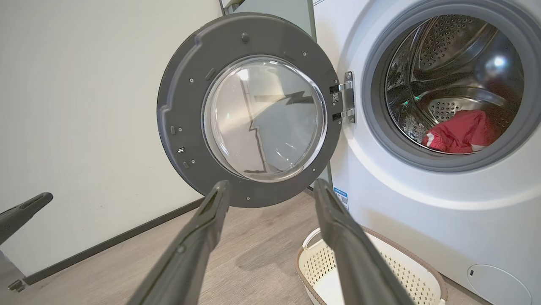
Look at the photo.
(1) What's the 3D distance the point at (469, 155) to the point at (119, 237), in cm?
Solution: They're about 147 centimeters apart.
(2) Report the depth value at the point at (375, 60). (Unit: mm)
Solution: I'd say 486 millimeters.
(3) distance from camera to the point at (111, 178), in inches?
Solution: Approximately 40 inches.
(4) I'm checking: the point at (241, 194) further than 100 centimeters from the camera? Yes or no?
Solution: no
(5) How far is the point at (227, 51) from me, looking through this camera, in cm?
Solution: 42 centimeters.
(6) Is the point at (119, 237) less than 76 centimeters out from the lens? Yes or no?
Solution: no
